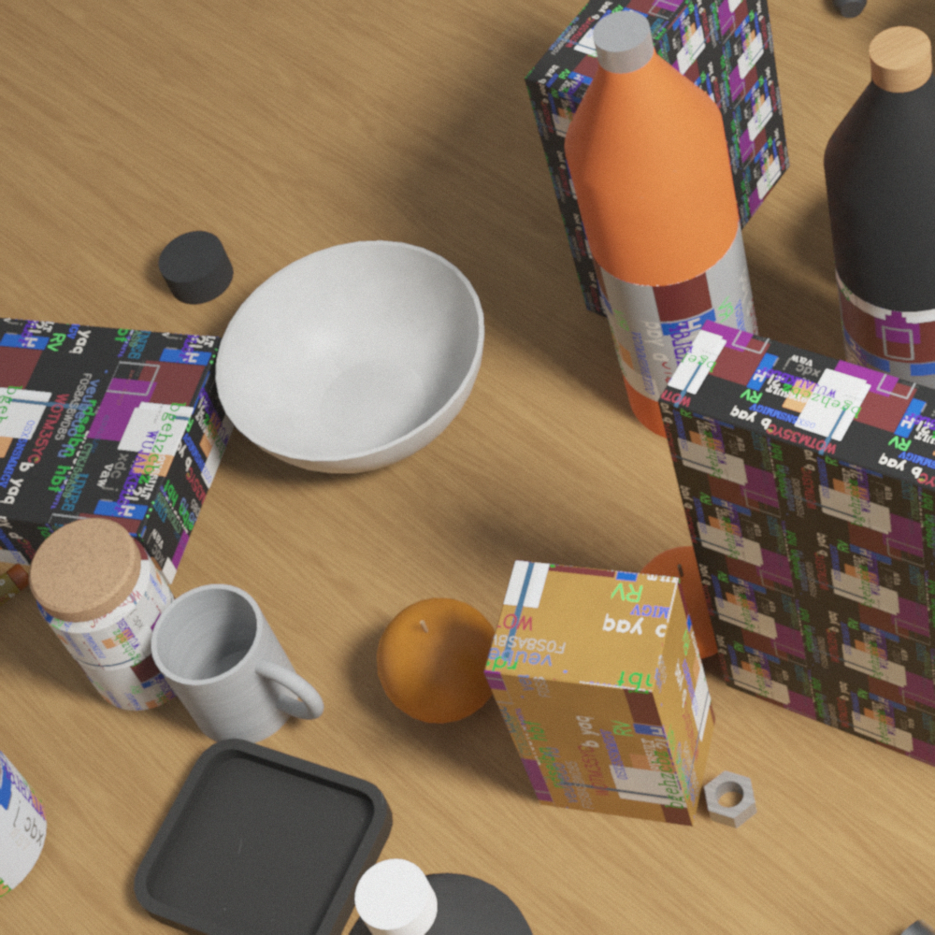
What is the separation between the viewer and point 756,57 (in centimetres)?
133.1

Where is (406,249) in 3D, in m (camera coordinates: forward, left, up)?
(1.381, 0.040, 0.144)

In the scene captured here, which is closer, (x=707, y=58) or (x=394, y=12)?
(x=707, y=58)

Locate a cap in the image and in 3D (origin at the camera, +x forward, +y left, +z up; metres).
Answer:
[195, 267], at (1.466, 0.190, 0.139)

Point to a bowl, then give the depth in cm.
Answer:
(352, 356), 141.5 cm

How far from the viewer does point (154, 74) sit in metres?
1.630

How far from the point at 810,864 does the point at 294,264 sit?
526 millimetres

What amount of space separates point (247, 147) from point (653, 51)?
1.725ft

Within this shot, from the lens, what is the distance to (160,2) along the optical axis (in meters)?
1.678

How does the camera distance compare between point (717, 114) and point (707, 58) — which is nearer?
point (717, 114)

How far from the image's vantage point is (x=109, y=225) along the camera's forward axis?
5.069 feet

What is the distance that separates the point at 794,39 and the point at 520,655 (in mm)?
622

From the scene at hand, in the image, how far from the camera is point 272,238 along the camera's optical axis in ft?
4.926

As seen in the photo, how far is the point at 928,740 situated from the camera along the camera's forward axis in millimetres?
1137

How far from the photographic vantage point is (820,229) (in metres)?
1.397

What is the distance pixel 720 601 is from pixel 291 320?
0.411 m

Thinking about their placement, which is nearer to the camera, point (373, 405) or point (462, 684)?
point (462, 684)

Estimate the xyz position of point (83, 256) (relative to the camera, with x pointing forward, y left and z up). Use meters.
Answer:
(1.533, 0.280, 0.154)

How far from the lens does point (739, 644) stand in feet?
3.816
